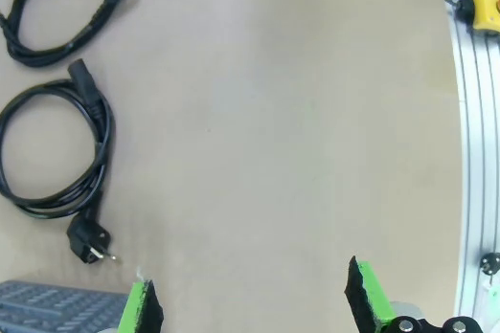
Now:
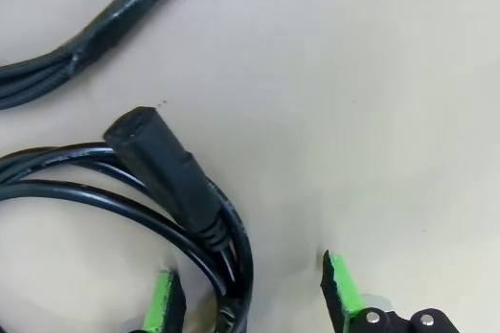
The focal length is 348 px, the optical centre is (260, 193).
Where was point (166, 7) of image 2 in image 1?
[100, 34]
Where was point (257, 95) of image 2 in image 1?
[126, 64]
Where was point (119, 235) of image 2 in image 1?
[69, 121]
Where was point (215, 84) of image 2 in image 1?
[112, 61]
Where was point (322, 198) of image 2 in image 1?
[149, 107]
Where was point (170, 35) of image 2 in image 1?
[100, 44]
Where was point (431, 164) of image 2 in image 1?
[207, 92]
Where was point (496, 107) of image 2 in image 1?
[253, 62]
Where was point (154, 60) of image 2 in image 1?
[94, 53]
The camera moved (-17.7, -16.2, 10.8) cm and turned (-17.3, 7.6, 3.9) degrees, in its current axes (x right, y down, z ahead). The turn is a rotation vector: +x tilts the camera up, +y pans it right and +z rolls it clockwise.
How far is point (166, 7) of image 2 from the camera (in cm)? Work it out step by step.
Match in image 1: (100, 34)
Lens distortion: too large to triangulate
Depth by eye ≈ 11.2 cm
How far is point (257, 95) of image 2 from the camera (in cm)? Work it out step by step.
Match in image 1: (126, 64)
Lens distortion: too large to triangulate
Depth by eye ≈ 12.9 cm
